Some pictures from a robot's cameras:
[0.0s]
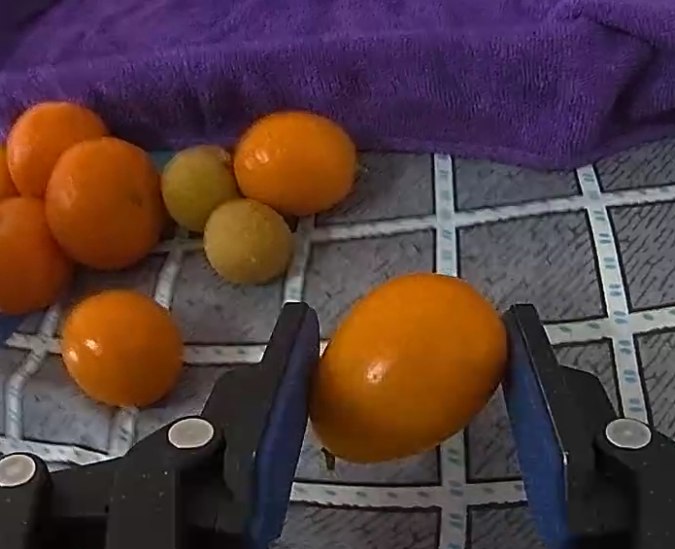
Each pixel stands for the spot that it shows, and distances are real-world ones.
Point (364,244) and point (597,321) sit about 6.8 cm from each other.
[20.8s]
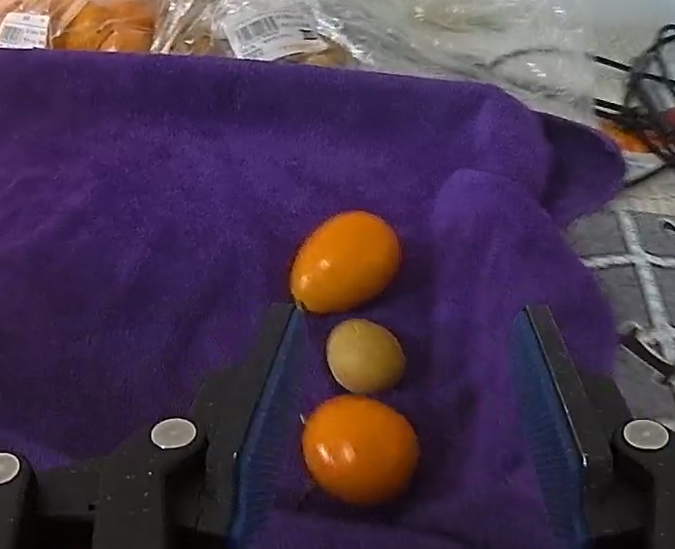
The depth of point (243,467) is 8.0 cm.
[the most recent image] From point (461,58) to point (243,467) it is 28.6 cm.
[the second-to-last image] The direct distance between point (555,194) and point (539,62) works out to 3.8 cm.
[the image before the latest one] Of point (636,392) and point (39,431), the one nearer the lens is point (636,392).
